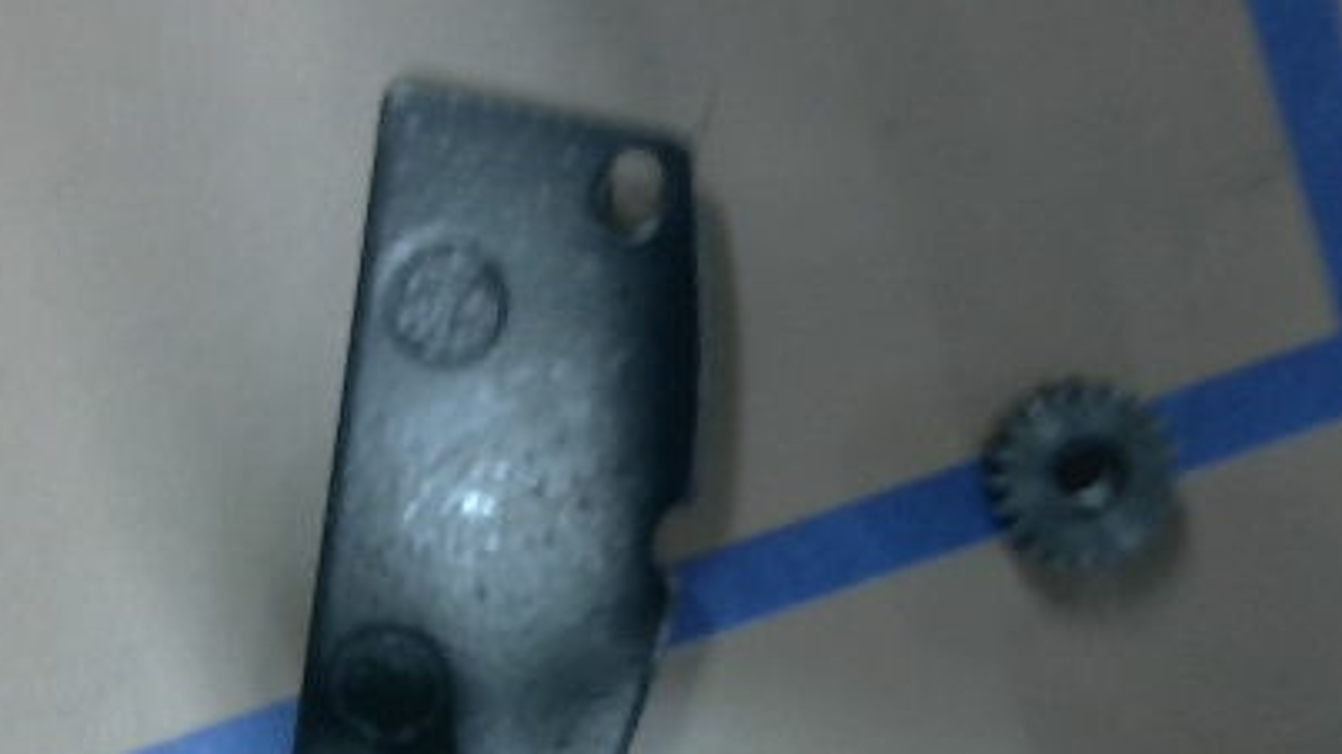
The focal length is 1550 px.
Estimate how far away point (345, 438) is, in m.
0.17
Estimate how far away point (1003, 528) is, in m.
0.18
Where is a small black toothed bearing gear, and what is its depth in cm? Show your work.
Pixel: (1079, 458)
Edge pixels: (1072, 380), (1085, 570)
Apparent size = √((1085 - 1072)² + (570 - 380)²) = 190 px
Actual size ≈ 2.2 cm
Distance from the camera = focal length · actual size / apparent size = 1550 · 2.2 / 190 = 17.9 cm
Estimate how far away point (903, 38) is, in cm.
17.7
